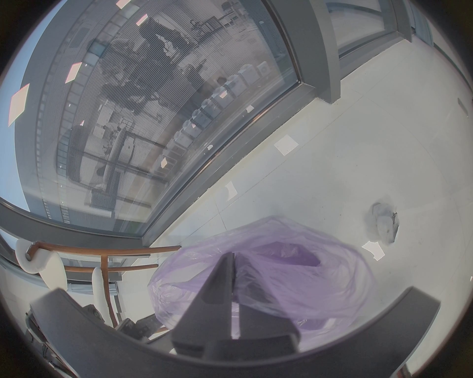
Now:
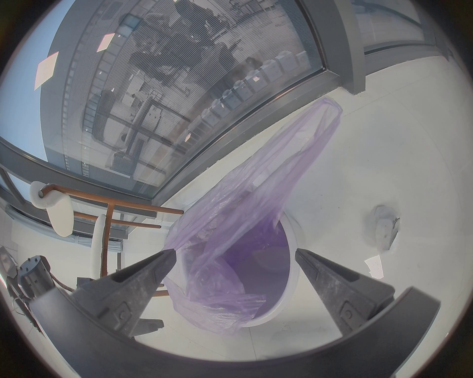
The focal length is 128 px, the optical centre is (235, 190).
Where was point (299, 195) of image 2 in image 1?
[302, 211]
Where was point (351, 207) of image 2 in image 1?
[350, 211]
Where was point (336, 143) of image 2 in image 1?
[325, 155]
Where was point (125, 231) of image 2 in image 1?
[117, 273]
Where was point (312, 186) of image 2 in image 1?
[311, 201]
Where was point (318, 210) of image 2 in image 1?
[322, 221]
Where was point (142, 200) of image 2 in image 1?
[131, 240]
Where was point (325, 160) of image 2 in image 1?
[318, 173]
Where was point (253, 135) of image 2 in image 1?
[241, 158]
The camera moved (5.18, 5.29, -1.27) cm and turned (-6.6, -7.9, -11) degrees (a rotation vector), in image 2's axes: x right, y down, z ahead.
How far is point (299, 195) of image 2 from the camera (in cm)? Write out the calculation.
Match in image 1: (302, 211)
Lens distortion: small
Without the rotation = (302, 211) rotated by (6.6, 7.9, 11) degrees = (320, 212)
Disparity in x = 320 − 299 = 21 px
Pixels from centre = 320 − 235 = 85 px
Depth = (focal length × move right − pixels from centre × move ahead) ÷ disparity = (128 × 5.18 − 85 × (-1.27)) ÷ 21 = (663.04 − (-107.95)) ÷ 21 = 770.99 ÷ 21 = 36.7 cm
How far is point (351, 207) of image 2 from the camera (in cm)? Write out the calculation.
Match in image 1: (350, 211)
Lens distortion: too large to triangulate
Depth ≈ 26.2 cm
